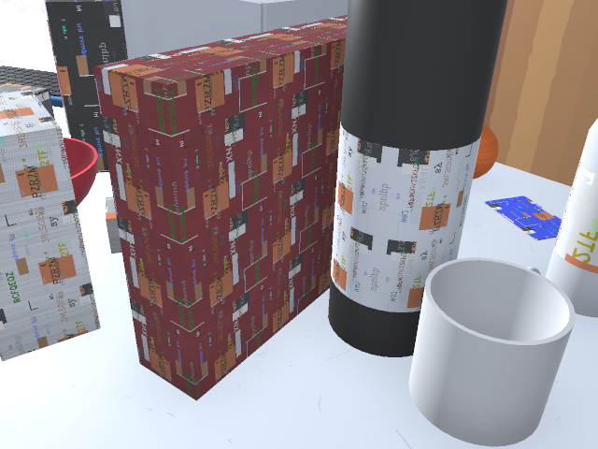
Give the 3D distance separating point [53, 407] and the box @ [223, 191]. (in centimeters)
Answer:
Approximately 17.5cm
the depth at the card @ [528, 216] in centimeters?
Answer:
Approximately 57.2cm
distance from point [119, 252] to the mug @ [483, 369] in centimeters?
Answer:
Approximately 33.3cm
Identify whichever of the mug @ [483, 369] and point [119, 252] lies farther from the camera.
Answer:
Point [119, 252]
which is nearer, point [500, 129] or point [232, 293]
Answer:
Point [232, 293]
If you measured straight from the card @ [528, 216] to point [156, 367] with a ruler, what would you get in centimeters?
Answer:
Approximately 41.1cm
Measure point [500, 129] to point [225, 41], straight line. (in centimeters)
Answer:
Approximately 84.5cm
